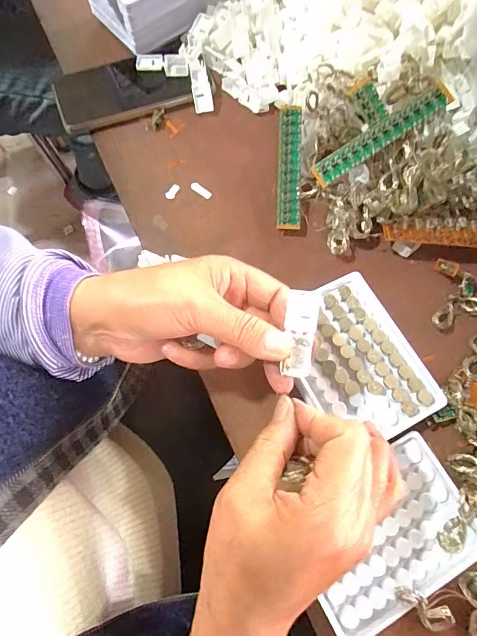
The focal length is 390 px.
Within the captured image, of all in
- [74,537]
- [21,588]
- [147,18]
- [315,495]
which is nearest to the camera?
[315,495]

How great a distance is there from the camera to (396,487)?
0.778 ft

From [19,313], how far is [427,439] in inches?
12.50

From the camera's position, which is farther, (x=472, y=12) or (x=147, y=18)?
(x=147, y=18)

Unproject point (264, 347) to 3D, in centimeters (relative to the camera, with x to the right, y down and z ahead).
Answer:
(1.6, 1.8, 23.6)

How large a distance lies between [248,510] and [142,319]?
4.76 inches

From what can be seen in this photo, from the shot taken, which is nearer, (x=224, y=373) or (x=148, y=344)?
(x=148, y=344)

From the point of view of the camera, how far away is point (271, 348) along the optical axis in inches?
9.27

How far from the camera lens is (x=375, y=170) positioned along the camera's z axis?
0.398m

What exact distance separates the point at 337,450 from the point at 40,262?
8.33 inches

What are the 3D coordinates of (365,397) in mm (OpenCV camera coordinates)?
(100, 63, 311)

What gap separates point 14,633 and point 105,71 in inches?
22.06

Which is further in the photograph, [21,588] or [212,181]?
[212,181]

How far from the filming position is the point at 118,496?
0.348 metres

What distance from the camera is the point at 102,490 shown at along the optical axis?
340mm

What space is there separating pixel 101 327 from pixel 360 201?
25.7 centimetres

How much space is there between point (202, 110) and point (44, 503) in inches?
15.75

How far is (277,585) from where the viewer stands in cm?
18.2

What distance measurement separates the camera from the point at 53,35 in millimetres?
488

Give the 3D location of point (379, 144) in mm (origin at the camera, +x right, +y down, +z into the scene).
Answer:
(124, -153, 346)

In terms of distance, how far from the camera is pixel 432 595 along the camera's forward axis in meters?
0.274

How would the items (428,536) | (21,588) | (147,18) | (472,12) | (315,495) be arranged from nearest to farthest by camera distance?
(315,495) < (21,588) < (428,536) < (472,12) < (147,18)

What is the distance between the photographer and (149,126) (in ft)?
1.387
